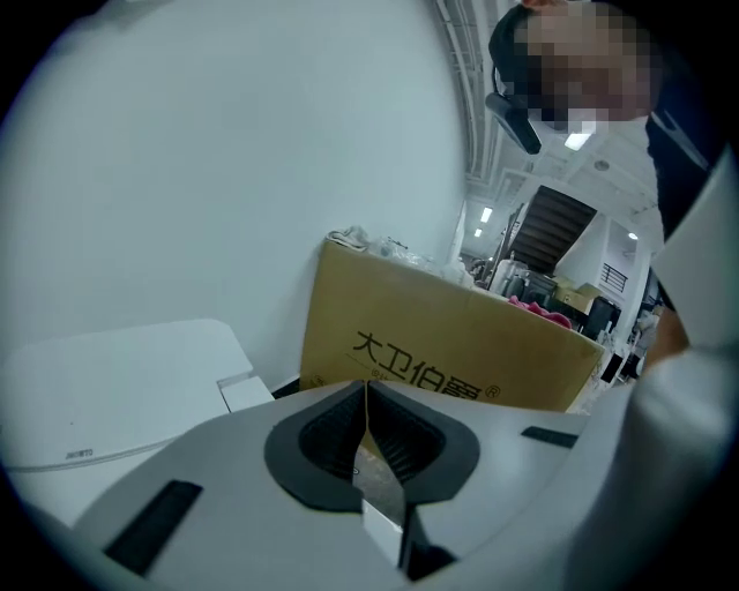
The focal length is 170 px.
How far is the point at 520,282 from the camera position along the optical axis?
7.576 feet

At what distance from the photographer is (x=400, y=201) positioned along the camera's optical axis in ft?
2.850

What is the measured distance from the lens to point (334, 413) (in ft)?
0.232

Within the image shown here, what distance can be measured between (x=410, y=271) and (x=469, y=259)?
540.3cm

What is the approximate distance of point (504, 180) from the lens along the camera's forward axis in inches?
92.12

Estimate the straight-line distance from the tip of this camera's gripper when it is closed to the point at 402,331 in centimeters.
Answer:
29.3

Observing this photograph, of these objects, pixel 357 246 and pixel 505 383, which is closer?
pixel 505 383

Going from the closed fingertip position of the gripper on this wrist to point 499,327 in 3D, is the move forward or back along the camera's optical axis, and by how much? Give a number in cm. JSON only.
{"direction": "forward", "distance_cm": 17.6}

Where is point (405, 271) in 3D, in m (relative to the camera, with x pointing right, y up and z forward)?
(0.086, 0.050, 0.382)

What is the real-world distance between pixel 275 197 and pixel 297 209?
0.070m

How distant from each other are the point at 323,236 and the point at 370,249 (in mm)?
154

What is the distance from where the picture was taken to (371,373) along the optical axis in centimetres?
44.6

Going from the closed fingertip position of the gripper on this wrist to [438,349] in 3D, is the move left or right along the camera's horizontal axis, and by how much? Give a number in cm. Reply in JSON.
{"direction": "right", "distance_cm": 14.4}

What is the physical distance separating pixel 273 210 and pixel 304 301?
29.5cm

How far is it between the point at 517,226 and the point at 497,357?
4.936 meters

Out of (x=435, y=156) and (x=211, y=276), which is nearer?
(x=211, y=276)

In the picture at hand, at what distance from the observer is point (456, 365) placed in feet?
1.083

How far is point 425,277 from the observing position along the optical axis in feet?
1.182

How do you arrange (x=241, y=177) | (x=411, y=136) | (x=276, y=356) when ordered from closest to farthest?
1. (x=241, y=177)
2. (x=276, y=356)
3. (x=411, y=136)

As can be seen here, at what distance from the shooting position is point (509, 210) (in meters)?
3.402

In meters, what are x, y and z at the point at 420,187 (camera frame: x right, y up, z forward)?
(0.364, 0.725, 1.046)

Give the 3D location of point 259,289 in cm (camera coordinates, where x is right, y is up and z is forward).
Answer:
(-27.4, 1.3, 40.2)

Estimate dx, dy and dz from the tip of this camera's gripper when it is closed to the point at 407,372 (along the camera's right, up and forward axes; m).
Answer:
(0.087, -0.133, 0.279)

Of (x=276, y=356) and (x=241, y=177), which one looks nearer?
(x=241, y=177)

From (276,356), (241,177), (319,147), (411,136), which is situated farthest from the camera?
(411,136)

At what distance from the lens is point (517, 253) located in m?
3.345

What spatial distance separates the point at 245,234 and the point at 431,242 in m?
1.764
